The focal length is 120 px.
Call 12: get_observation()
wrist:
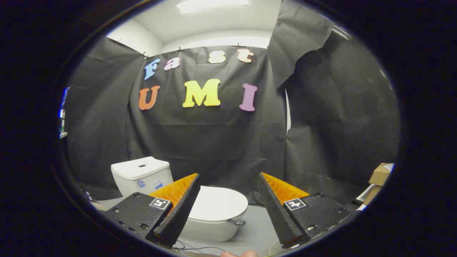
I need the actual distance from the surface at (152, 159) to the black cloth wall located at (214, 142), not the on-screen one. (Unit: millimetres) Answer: 606 millimeters
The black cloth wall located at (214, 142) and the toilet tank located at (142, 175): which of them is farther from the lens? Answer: The black cloth wall is further away.
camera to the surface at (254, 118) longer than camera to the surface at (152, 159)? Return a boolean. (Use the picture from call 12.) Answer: True
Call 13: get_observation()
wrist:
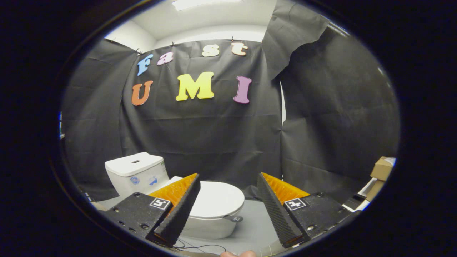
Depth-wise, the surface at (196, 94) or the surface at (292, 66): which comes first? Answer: It's the surface at (292, 66).
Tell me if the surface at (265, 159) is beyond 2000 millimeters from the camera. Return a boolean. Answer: False
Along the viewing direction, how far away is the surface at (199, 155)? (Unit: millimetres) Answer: Roughly 1057 millimeters from the viewpoint.
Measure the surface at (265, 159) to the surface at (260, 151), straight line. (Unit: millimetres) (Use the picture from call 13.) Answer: It's about 100 millimeters.
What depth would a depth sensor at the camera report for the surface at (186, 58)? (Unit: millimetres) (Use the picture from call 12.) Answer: 1024 millimeters or so.
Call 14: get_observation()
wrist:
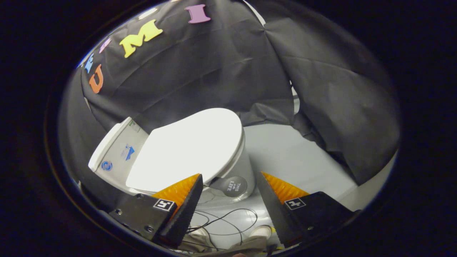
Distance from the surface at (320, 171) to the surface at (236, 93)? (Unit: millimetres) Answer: Looks like 831 millimeters.
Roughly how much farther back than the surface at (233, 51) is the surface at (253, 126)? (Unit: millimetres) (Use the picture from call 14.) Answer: by 282 millimeters
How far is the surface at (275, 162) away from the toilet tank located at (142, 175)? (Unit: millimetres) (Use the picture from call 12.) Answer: Best guess: 997 millimeters.
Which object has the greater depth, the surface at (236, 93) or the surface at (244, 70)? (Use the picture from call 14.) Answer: The surface at (236, 93) is deeper.
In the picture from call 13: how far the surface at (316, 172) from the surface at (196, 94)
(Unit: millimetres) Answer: Estimated: 1206 millimeters.
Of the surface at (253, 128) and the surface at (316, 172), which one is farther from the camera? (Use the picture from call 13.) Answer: The farther one is the surface at (253, 128).
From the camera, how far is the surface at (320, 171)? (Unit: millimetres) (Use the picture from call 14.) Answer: That's 405 millimeters.
